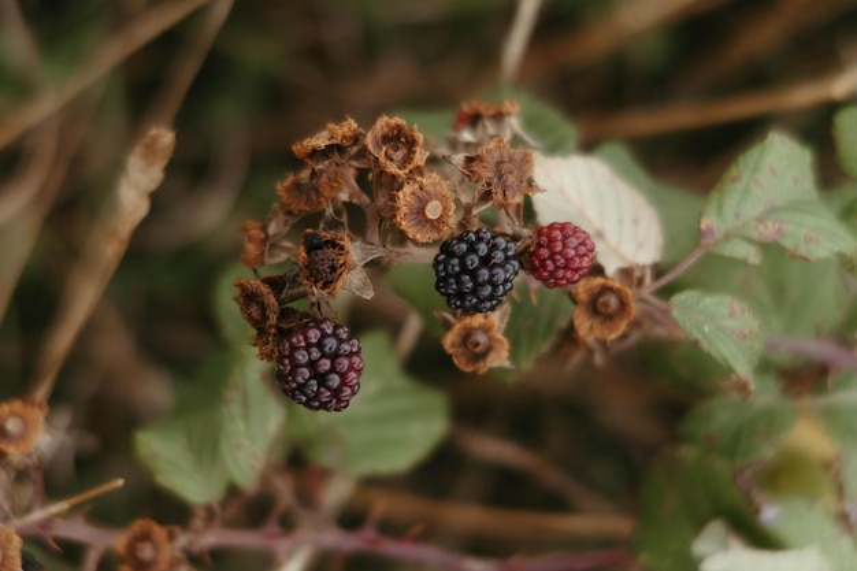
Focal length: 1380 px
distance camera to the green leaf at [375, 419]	29.5cm
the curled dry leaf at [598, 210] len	2.9cm
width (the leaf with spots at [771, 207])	2.3cm
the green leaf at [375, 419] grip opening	3.0cm
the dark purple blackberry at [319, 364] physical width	1.5cm
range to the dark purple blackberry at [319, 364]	21.9cm
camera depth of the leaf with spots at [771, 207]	25.3cm
